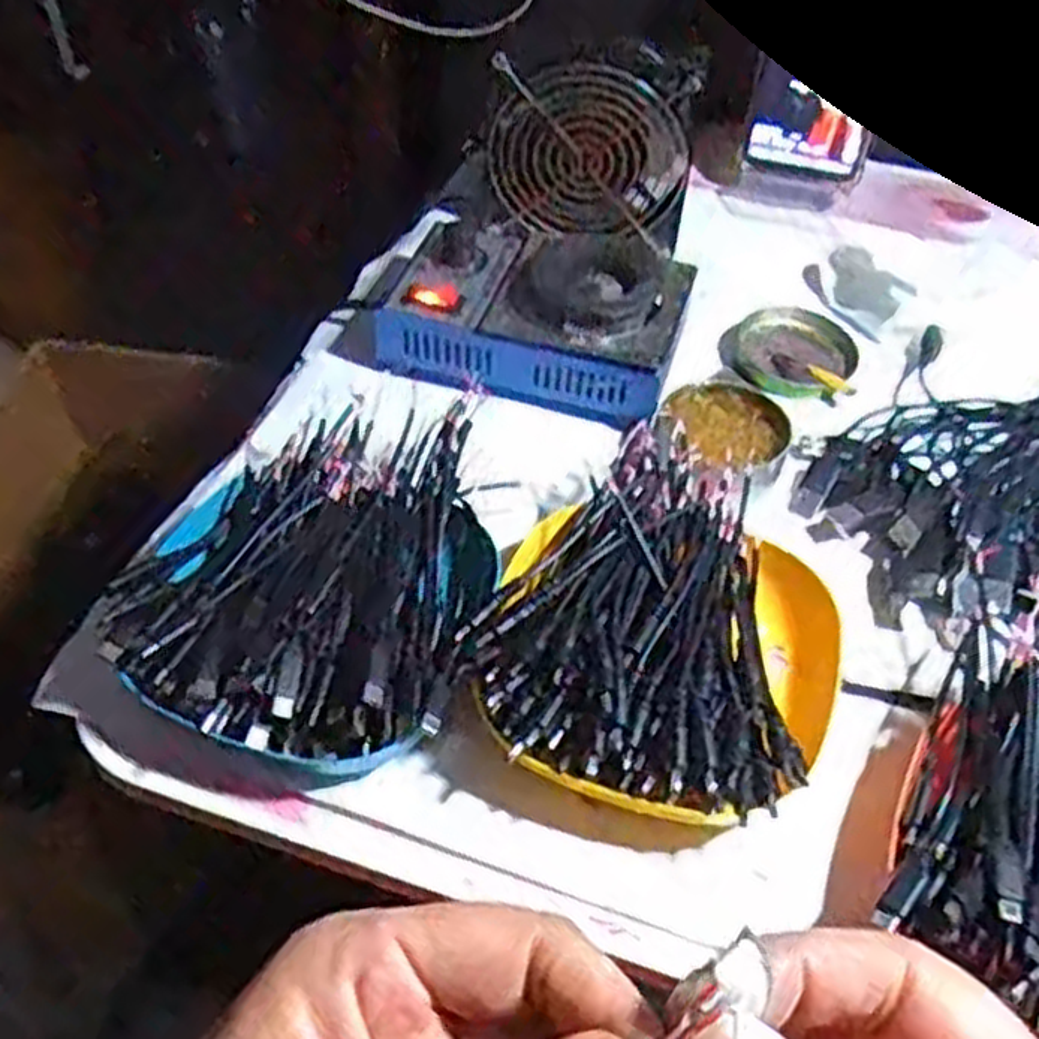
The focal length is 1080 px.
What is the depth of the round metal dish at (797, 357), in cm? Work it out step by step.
Edge pixels: (718, 352), (859, 352)
True size ≈ 7.8 cm
Size in the image = 859 - 718 = 141 px
Depth = focal length × true size / size in the image = 1080 × 7.8 / 141 = 59.7 cm
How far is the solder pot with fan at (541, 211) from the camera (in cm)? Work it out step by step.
Edge pixels: (634, 39), (546, 409)
True size ≈ 20.7 cm
Size in the image = √((634 - 546)² + (409 - 39)²) = 380 px
Depth = focal length × true size / size in the image = 1080 × 20.7 / 380 = 58.8 cm
